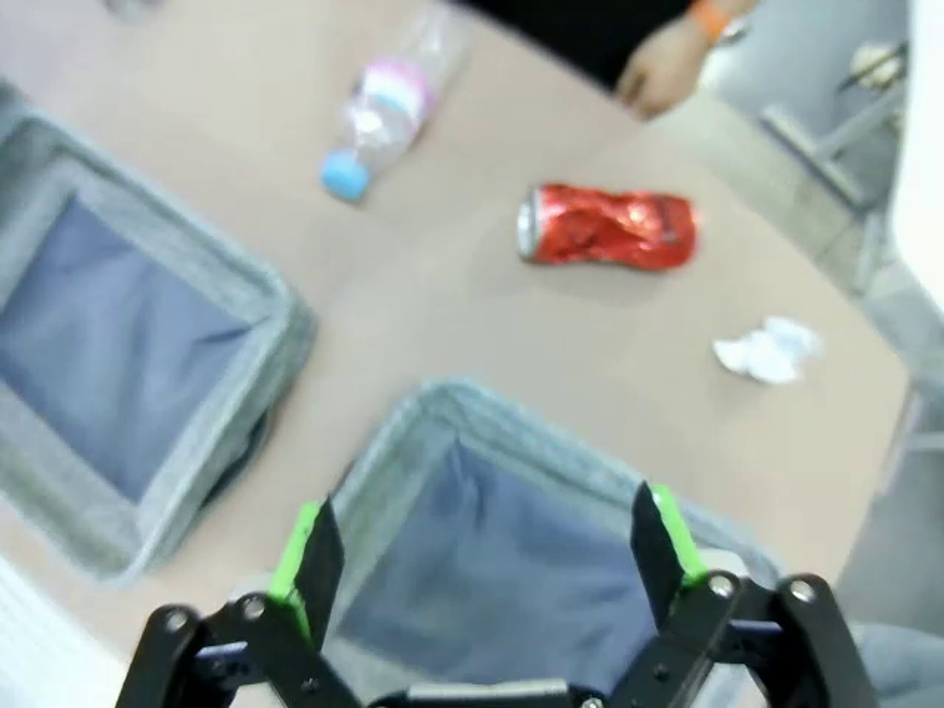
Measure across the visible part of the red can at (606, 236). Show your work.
Physical size: about 4.9 cm
Opposite edges: (605, 262), (610, 192)
Size in the image = sqrt((610 - 605)^2 + (262 - 192)^2) = 70 px
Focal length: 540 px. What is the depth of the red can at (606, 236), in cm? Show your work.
Depth = focal length * physical size / size in the image = 540 * 4.9 / 70 = 37.8 cm
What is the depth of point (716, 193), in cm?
41.4
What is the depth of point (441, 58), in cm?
38.9
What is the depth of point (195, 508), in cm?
29.9
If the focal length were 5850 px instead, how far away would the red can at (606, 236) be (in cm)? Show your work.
Depth = focal length * physical size / size in the image = 5850 * 4.9 / 70 = 409.5 cm
